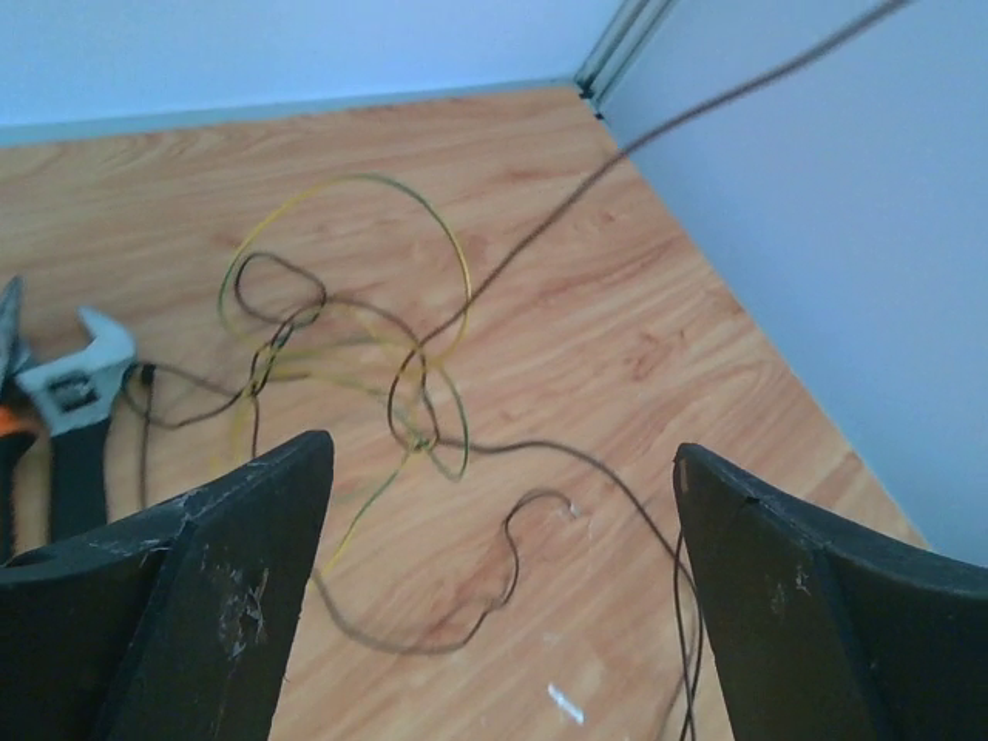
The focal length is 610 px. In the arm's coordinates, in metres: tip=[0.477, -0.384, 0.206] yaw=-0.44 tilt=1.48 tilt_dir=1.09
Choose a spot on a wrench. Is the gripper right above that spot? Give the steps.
Wrench: pixel (73, 389)
Going straight down, the gripper lands at: (346, 607)
Error right in the image ≈ -0.143 m
Error up in the image ≈ 0.073 m
Image right, in the arm's axes = (cos(yaw), sin(yaw)) = (cos(-0.44), sin(-0.44)) = (0.905, -0.426)
Image up, in the arm's axes = (-sin(yaw), cos(yaw)) = (0.426, 0.905)
Move = error right * image right + error up * image up = -0.143 * (0.905, -0.426) + 0.073 * (0.426, 0.905) = (-0.098, 0.127) m
Goal = tip + move = (0.477, -0.384) + (-0.098, 0.127) = (0.379, -0.257) m
Distance to move = sqrt((-0.098)^2 + 0.127^2) = 0.160 m
Lined up (within 0.02 m)? 0.160 >= 0.02, so no
